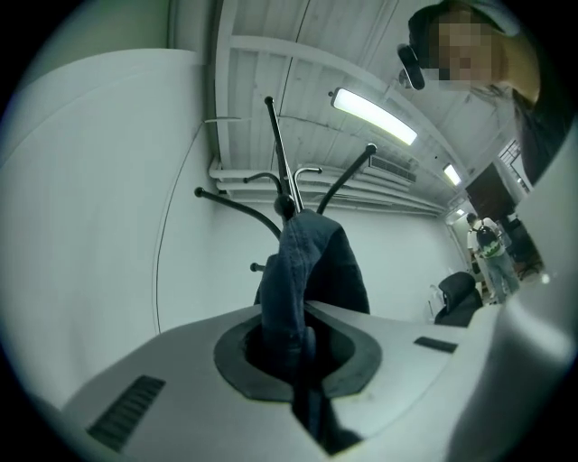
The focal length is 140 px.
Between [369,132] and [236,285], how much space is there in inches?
83.46

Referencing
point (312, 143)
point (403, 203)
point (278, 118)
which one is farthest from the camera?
point (403, 203)

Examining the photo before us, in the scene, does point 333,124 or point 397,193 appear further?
point 397,193

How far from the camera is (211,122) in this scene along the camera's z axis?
3.345ft

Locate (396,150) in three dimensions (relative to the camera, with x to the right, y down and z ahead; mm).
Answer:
(1564, -1207, 1535)

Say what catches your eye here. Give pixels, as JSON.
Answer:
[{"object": "blue fabric", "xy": [302, 261]}]

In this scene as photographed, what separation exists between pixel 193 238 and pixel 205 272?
402mm

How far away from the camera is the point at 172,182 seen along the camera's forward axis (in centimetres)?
63.4

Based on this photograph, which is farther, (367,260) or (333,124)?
(367,260)

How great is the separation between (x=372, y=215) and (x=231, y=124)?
2419mm

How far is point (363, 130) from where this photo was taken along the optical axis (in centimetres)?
130.6

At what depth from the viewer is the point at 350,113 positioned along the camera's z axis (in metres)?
0.912

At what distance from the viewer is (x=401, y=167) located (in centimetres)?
168.3

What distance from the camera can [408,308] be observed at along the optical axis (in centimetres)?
151.2

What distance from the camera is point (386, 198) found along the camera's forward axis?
1981mm

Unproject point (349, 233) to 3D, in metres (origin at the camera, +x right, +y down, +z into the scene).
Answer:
(0.851, 0.023, 1.845)

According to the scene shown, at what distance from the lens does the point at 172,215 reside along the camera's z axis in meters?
0.660

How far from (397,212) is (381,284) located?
167.0cm
